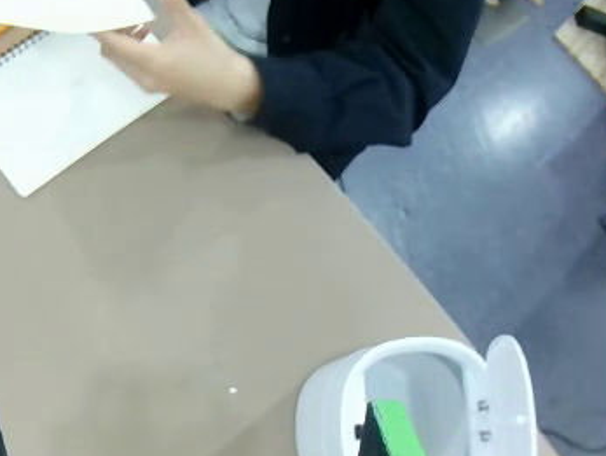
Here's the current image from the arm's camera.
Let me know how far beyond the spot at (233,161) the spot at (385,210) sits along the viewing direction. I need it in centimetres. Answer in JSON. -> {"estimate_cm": 104.4}
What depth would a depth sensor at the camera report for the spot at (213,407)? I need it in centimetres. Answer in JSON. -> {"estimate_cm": 54.2}
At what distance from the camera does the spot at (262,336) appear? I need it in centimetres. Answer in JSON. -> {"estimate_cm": 57.3}
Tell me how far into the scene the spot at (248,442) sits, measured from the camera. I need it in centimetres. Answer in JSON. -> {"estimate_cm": 54.1}
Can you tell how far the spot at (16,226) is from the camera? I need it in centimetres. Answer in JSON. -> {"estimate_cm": 54.5}
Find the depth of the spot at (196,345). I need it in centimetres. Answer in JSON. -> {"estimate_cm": 55.6}
